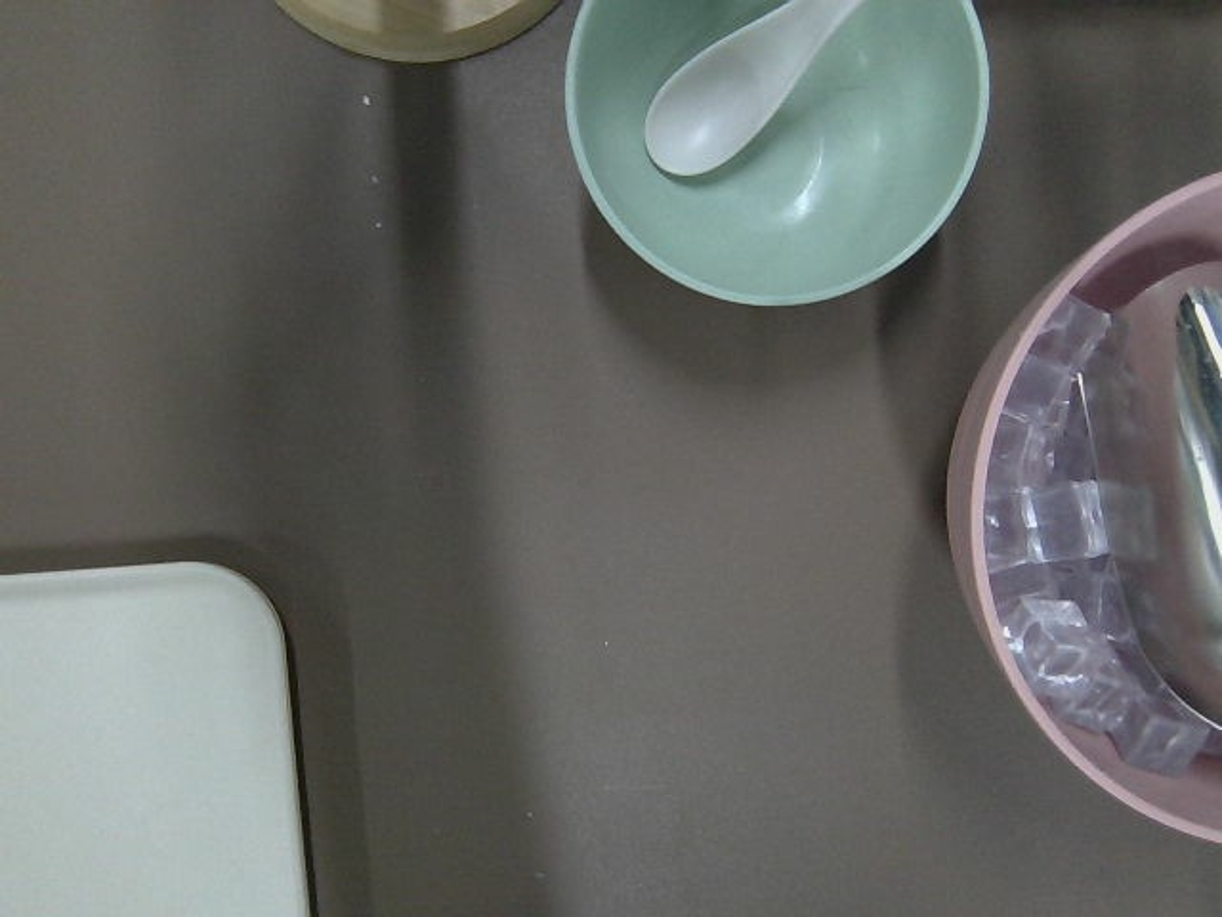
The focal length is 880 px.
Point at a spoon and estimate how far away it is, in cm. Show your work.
Pixel: (715, 107)
Opposite edges: (718, 41), (780, 103)
Span in the image = sqrt((780 - 718)^2 + (103 - 41)^2) = 88 px
Real span: about 3.1 cm
Depth = focal length * real span / span in the image = 880 * 3.1 / 88 = 31.0 cm
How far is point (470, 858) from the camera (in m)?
0.35
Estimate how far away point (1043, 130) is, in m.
0.33
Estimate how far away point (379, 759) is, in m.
0.35
